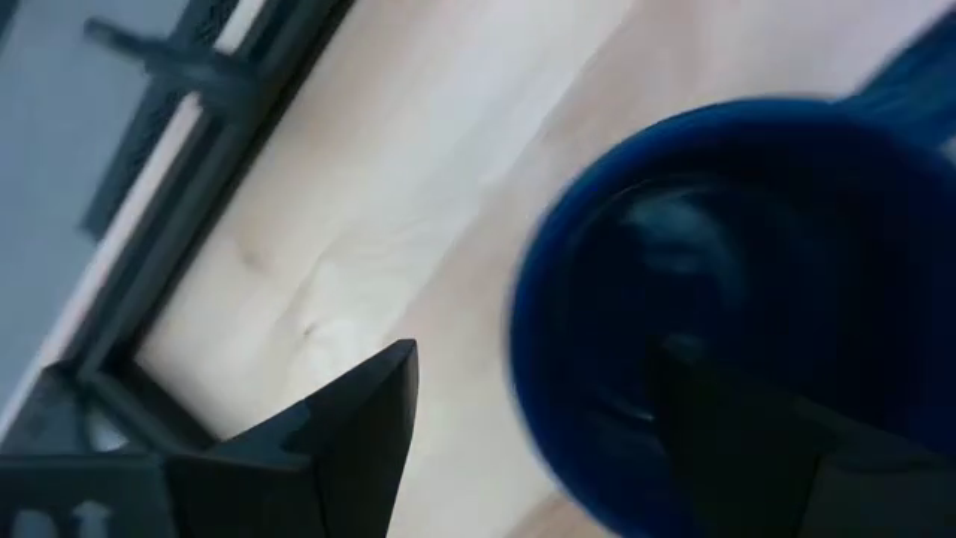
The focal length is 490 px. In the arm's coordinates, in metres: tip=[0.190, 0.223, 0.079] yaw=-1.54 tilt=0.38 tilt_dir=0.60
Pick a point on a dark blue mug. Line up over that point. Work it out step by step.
Dark blue mug: pixel (752, 232)
Where the gripper would land: (532, 350)
Offset right in the picture: about 0.065 m
Offset up in the picture: about 0.032 m
Picture right, in the arm's axes = (cos(yaw), sin(yaw)) = (cos(-1.54), sin(-1.54)) = (0.031, -1.000)
Picture up, in the arm's axes = (-sin(yaw), cos(yaw)) = (1.000, 0.031)
Move = offset right * picture right + offset up * picture up = 0.065 * (0.031, -1.000) + 0.032 * (1.000, 0.031) = (0.034, -0.064) m
Goal = tip + move = (0.190, 0.223) + (0.034, -0.064) = (0.224, 0.159) m
Length of the move = sqrt(0.034^2 + (-0.064)^2) = 0.072 m
Lined up before moving (within 0.02 m)? 0.072 >= 0.02, so no
